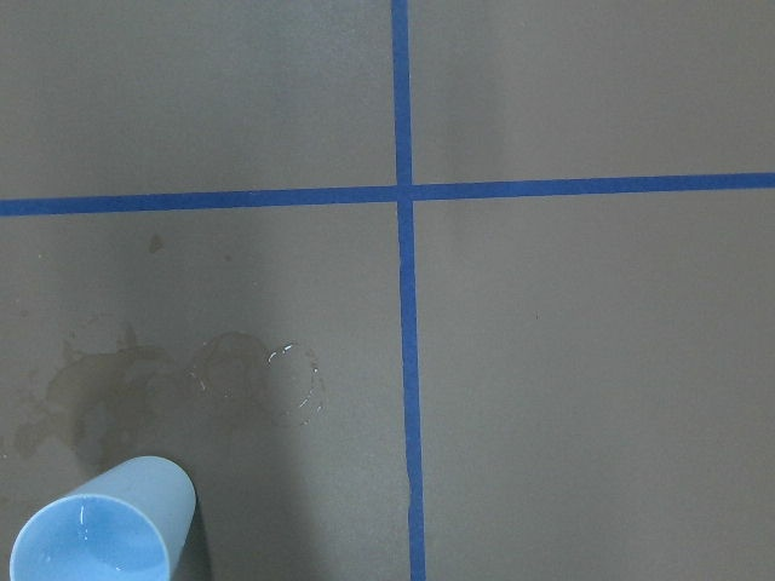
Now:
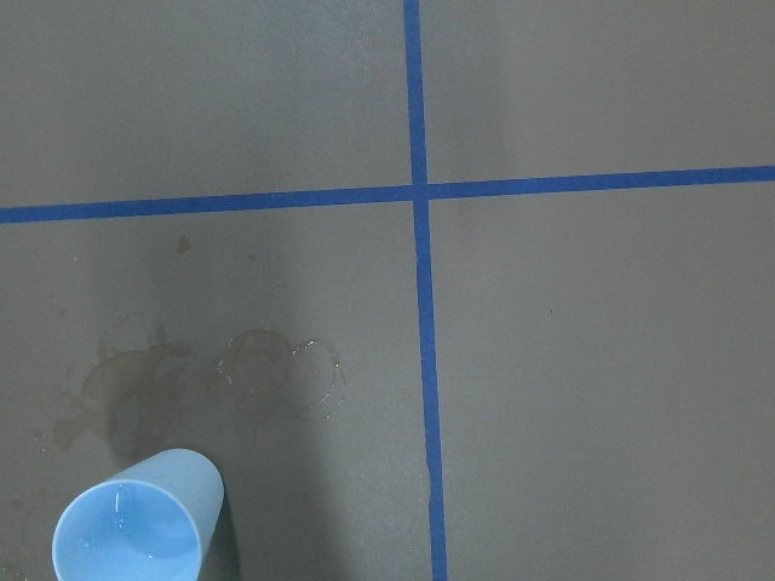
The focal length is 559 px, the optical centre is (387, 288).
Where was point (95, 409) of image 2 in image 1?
[60, 414]
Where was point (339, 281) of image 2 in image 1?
[319, 284]
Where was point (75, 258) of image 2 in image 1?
[39, 255]
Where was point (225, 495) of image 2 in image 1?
[197, 503]
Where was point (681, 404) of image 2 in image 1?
[663, 413]
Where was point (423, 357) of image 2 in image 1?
[404, 363]
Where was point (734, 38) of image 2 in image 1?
[726, 42]
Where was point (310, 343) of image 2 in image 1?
[288, 347]
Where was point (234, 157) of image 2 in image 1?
[210, 152]
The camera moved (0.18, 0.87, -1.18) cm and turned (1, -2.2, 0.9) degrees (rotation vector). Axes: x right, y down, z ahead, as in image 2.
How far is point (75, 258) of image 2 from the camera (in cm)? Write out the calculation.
Match in image 1: (39, 255)
Lens distortion: small
With the camera's turn undone = (39, 255) rotated by (-1, 2.2, -0.9) degrees = (68, 271)
Disparity in y = 271 - 258 = 13 px
Pixels from centre = 271 - 288 = -17 px
Depth = (focal length × move down - pixels from centre × move ahead) / disparity = (559 × 0.87 - (-17) × (-1.18)) / 13 = (486.33 - 20.06) / 13 = 466.27 / 13 = 35.9 cm
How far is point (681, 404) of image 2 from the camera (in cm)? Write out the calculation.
Match in image 1: (663, 413)
Lens distortion: small
With the camera's turn undone = (663, 413) rotated by (-1, 2.2, -0.9) degrees = (693, 421)
Disparity in y = 421 - 404 = 17 px
Pixels from centre = 421 - 288 = 133 px
Depth = (focal length × move down - pixels from centre × move ahead) / disparity = (559 × 0.87 - 133 × (-1.18)) / 17 = (486.33 - (-156.94)) / 17 = 643.27 / 17 = 37.8 cm
